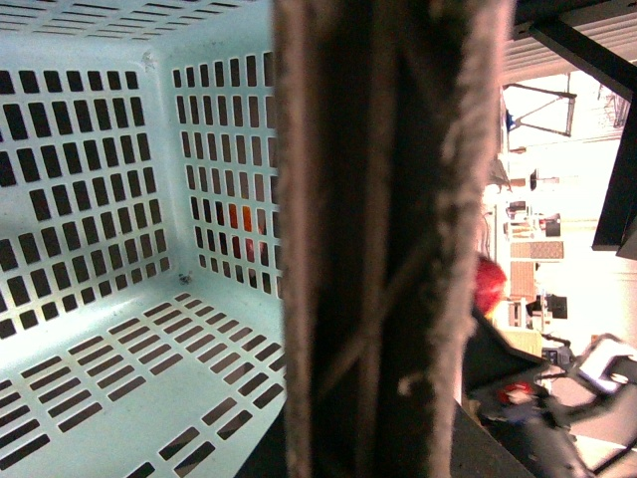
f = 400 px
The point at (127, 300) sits 13 inches from the camera.
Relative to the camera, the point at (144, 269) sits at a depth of 13 inches.
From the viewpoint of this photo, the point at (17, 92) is 9 inches away.
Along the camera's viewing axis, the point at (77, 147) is 11 inches out.
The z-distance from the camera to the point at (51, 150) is 10 inches.
